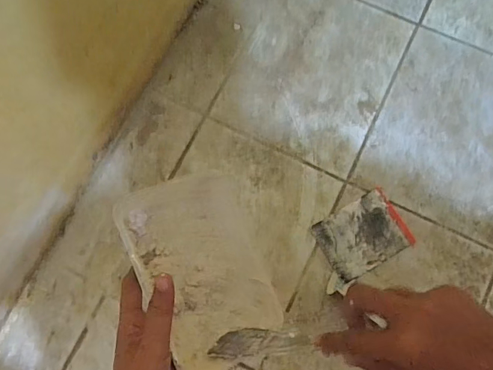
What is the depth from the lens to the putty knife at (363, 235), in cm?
50.6
